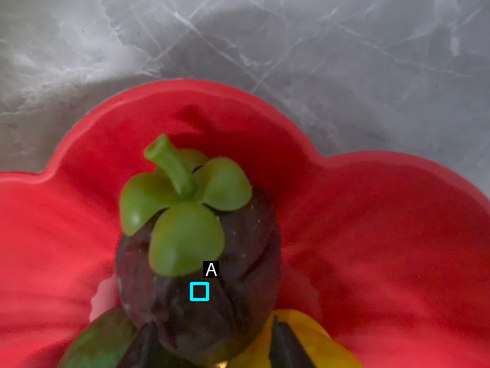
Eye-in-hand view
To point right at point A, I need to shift 2 mm left and 21 mm up.
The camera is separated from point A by 85 mm.
